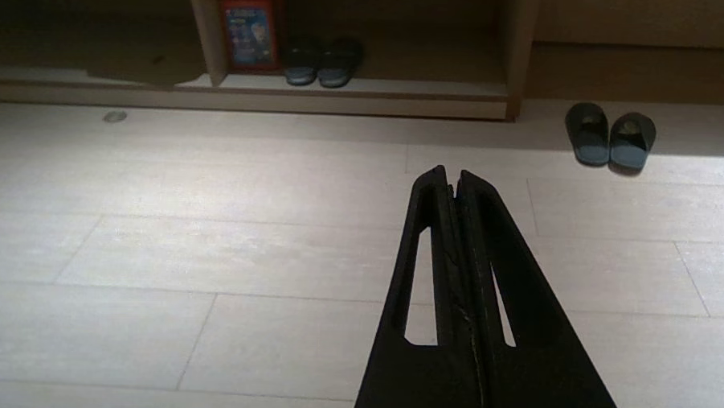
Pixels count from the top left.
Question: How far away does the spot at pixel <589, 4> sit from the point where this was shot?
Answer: 1.64 meters

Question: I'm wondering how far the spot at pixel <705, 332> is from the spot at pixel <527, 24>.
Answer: 0.78 meters

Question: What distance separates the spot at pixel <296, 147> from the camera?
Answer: 1.33 meters

